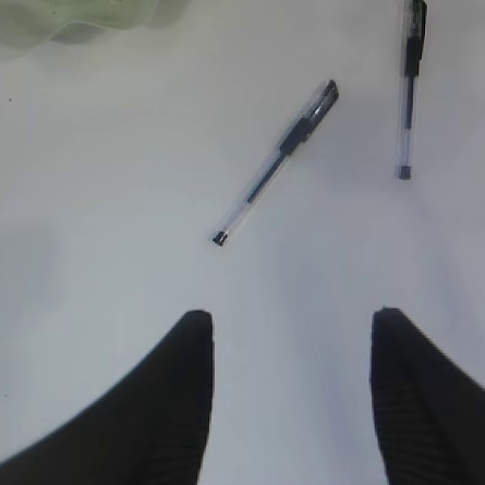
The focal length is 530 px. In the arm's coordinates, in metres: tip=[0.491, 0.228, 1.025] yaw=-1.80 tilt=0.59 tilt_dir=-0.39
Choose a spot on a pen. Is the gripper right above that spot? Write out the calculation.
Pen: pixel (415, 11)
Going straight down, the gripper lands at: (249, 332)
Error right in the image ≈ 0.126 m
Error up in the image ≈ 0.248 m
Image right, in the arm's axes = (cos(yaw), sin(yaw)) = (cos(-1.80), sin(-1.80)) = (-0.227, -0.974)
Image up, in the arm's axes = (-sin(yaw), cos(yaw)) = (0.974, -0.227)
Move = error right × image right + error up × image up = 0.126 × (-0.227, -0.974) + 0.248 × (0.974, -0.227) = (0.213, -0.179) m
Goal = tip + move = (0.491, 0.228) + (0.213, -0.179) = (0.704, 0.049) m
Length of the move = √(0.213² + (-0.179)²) = 0.278 m
Lined up (within 0.02 m)? 0.278 ≥ 0.02, so no
